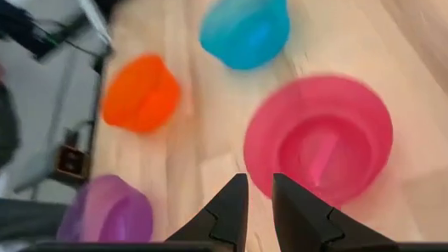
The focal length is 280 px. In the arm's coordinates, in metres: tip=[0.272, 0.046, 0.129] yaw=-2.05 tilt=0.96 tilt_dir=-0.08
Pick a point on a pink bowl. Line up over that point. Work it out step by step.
Pink bowl: pixel (319, 139)
Where the gripper would land: (336, 234)
Error right in the picture: about 0.000 m
Error up in the picture: about 0.085 m
Picture right, in the arm's axes = (cos(yaw), sin(yaw)) = (cos(-2.05), sin(-2.05)) = (-0.461, -0.887)
Picture up, in the arm's axes = (-sin(yaw), cos(yaw)) = (0.887, -0.461)
Move = error right * picture right + error up * picture up = 0.000 * (-0.461, -0.887) + 0.085 * (0.887, -0.461) = (0.075, -0.039) m
New position = tip + move = (0.272, 0.046) + (0.075, -0.039) = (0.347, 0.007) m
Distance to move = sqrt(0.075^2 + (-0.039)^2) = 0.085 m
Already lined up (within 0.02 m)? 0.085 >= 0.02, so no
